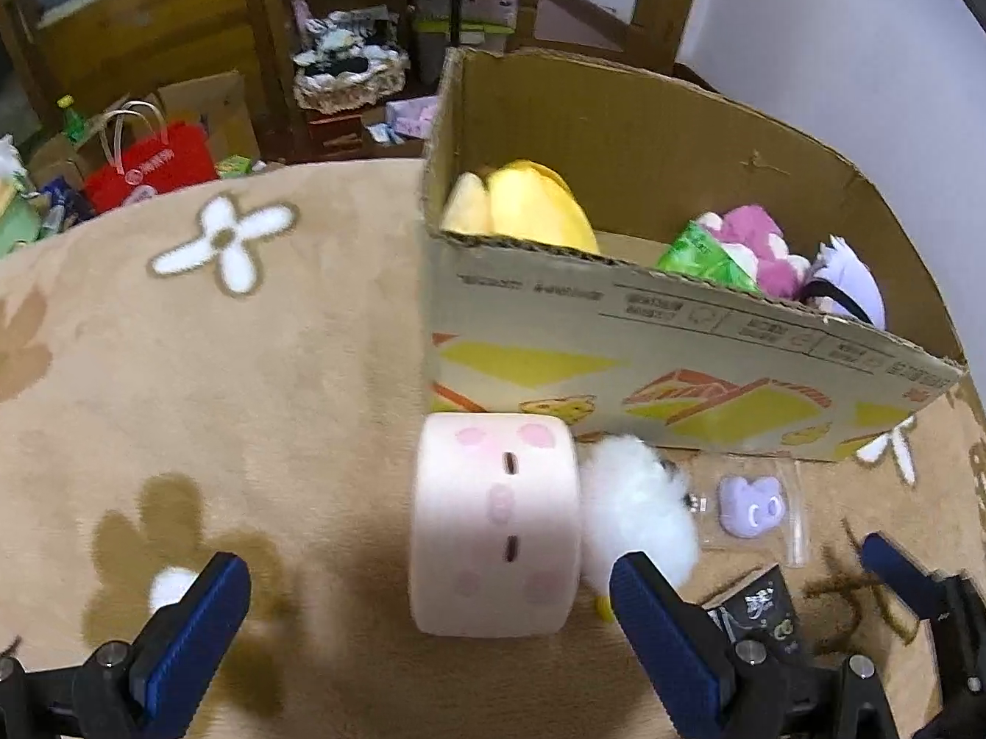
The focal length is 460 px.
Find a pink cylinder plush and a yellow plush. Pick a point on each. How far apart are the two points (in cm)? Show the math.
Pink cylinder plush: pixel (497, 532), depth ≈ 12.7 cm
Yellow plush: pixel (530, 204), depth ≈ 13.7 cm
Gap across the image ≈ 10.6 cm
Depth gap = 13.7 - 12.7 = 1.0 cm
Straight-line distance = sqrt(gap across the image^2 + depth gap^2) = sqrt(10.6^2 + 1.0^2) = 10.6 cm
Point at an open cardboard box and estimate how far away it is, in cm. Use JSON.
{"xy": [652, 384], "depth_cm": 14.0}
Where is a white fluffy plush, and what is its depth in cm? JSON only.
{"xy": [641, 517], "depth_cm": 13.2}
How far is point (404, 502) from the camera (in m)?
0.180
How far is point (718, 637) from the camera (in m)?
0.067
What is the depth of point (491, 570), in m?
0.125
